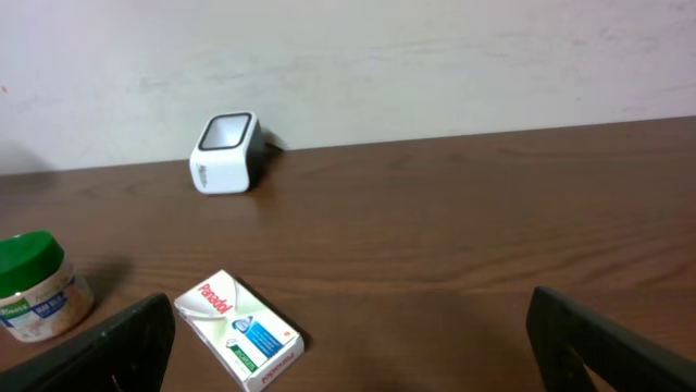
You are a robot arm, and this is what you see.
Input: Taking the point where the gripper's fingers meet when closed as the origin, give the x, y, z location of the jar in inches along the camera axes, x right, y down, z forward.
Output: (-10.2, 2.2, 8.3)
